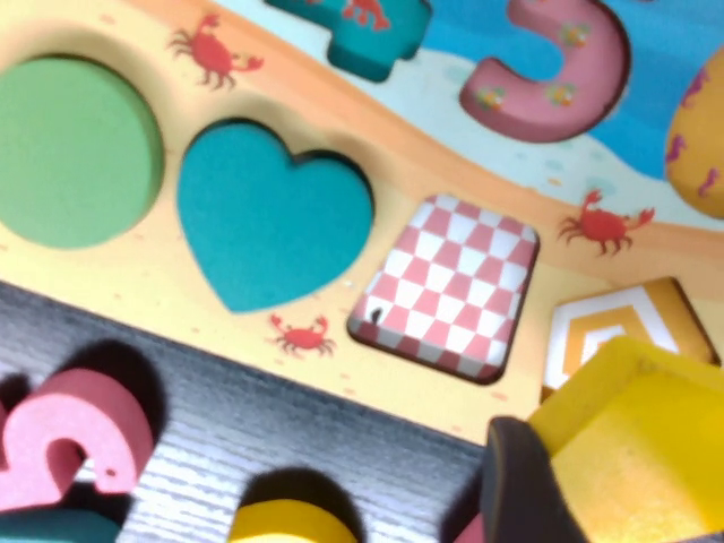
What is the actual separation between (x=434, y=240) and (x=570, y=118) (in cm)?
3.4

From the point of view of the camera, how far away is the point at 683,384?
105mm

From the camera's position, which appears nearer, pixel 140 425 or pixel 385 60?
pixel 385 60

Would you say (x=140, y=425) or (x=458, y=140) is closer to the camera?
(x=458, y=140)

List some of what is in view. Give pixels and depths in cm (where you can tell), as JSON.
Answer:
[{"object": "orange-and-white pentagon cut-out", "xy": [605, 328]}, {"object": "pink checkered cut-out", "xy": [447, 289], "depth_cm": 14.0}]

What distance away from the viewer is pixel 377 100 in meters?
0.125

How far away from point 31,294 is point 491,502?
0.105 m

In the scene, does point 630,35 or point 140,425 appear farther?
point 140,425

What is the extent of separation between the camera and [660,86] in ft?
0.408

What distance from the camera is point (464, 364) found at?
0.144m

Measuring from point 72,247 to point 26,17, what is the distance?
0.138 ft

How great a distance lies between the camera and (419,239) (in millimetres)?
137

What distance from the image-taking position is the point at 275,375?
149 millimetres

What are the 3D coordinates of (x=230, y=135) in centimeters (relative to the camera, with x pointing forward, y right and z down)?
(12.2, -2.2, -2.6)

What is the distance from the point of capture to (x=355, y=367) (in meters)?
0.142

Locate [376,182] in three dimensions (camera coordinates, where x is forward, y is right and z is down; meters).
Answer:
(0.129, 0.004, -0.018)

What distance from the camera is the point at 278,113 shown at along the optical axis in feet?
0.414
